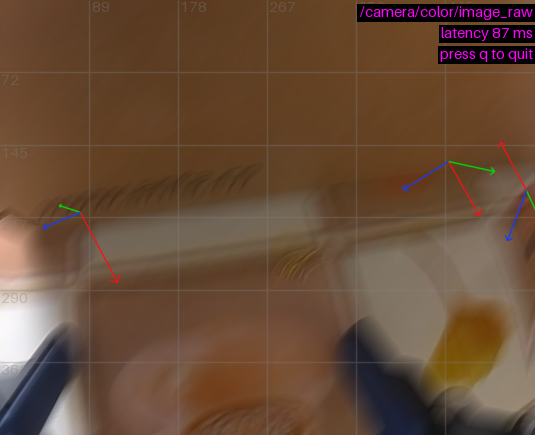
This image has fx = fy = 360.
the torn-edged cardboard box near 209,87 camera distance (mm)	79
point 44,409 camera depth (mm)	72
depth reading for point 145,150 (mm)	94
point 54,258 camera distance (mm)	117
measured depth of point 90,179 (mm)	98
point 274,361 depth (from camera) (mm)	113
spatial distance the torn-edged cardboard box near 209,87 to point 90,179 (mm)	48
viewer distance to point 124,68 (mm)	66
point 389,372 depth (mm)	84
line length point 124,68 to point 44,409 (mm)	90
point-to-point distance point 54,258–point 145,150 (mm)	62
